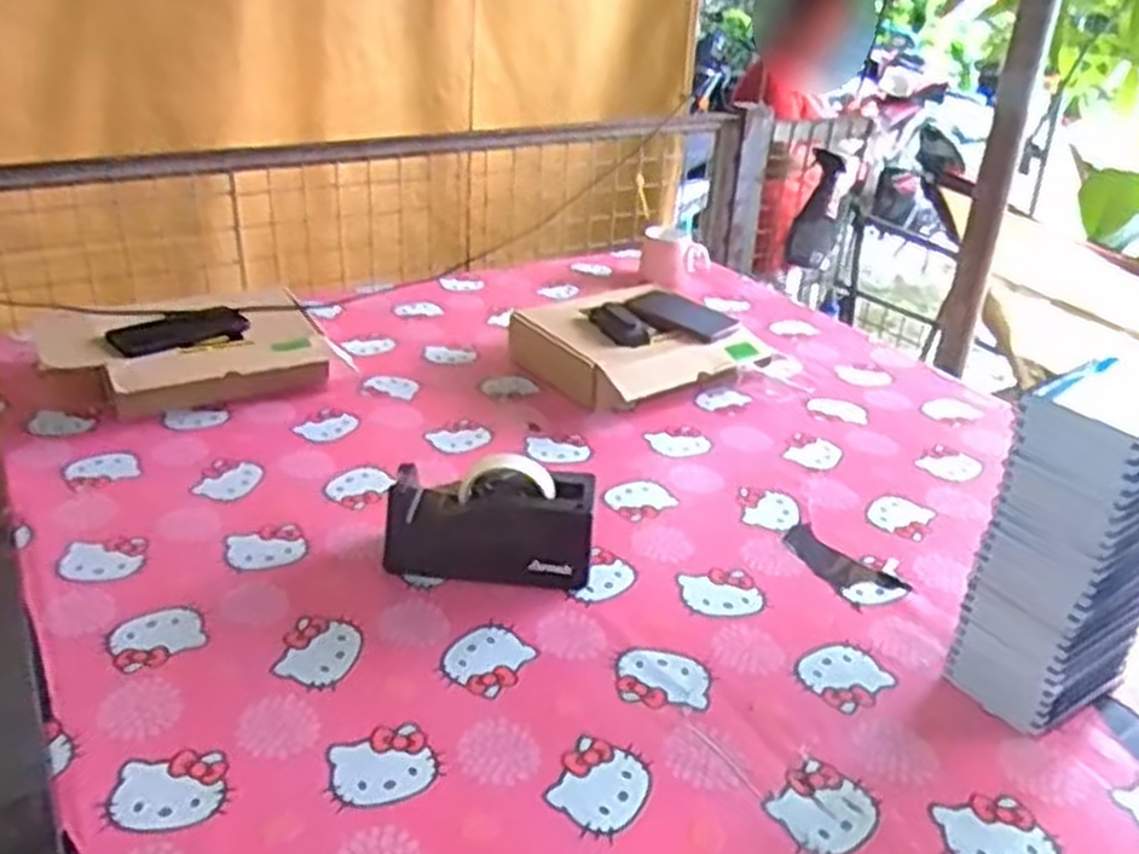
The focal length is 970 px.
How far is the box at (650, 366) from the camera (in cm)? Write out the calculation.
Edges: (519, 369), (740, 323)
Real span ≈ 31.7 cm
Span in pixels = √((740 − 519)² + (369 − 323)²) = 226 px
Depth = focal length × real span ÷ span in pixels = 970 × 31.7 ÷ 226 = 136.1 cm
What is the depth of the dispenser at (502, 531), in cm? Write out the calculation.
Edges: (386, 508), (592, 527)
Real span ≈ 20.1 cm
Span in pixels = √((592 − 386)² + (527 − 508)²) = 207 px
Depth = focal length × real span ÷ span in pixels = 970 × 20.1 ÷ 207 = 94.2 cm
